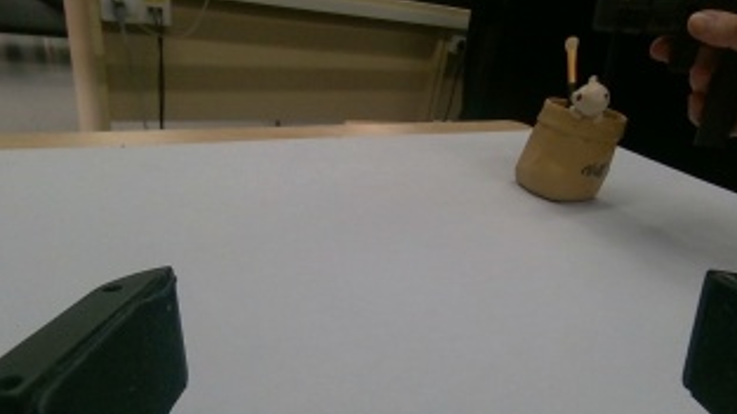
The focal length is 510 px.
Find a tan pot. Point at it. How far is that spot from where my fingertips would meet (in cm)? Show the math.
Where the fingertips would meet: at (427, 309), depth ≈ 11.2 cm
Tan pot: at (563, 165), depth ≈ 44.1 cm
Forward = object depth - fingertip depth = 44.1 - 11.2 = 32.9 cm
Right of the fingertips ≈ 14.9 cm
Down from the fingertips ≈ -10.4 cm
Straight-line distance = sqrt(forward^2 + right^2 + down^2) = sqrt(32.9^2 + 14.9^2 + (-10.4)^2) = 37.6 cm
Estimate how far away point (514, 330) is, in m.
0.276
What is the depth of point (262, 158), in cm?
42.5
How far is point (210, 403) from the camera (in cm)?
20.0
